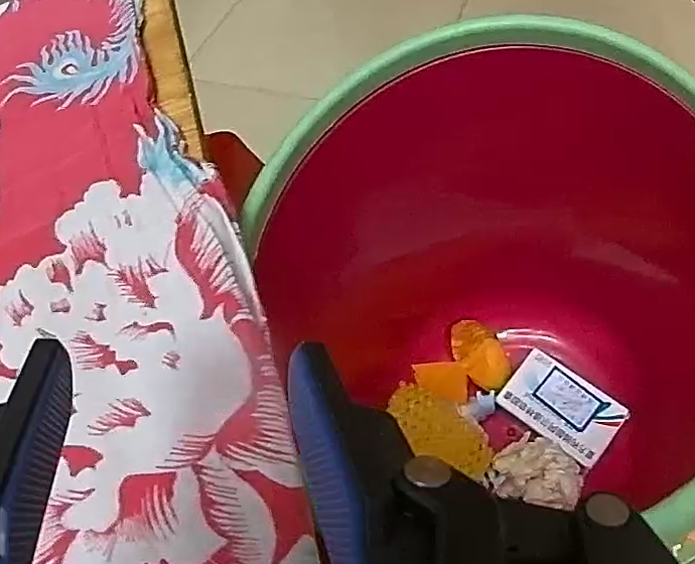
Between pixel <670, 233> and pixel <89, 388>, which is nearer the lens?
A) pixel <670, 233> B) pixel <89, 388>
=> B
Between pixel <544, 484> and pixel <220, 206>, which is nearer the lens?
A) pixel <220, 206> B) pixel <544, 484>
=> A
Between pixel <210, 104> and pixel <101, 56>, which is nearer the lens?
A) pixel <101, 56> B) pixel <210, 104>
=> A
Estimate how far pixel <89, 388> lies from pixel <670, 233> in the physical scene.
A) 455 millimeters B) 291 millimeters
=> B
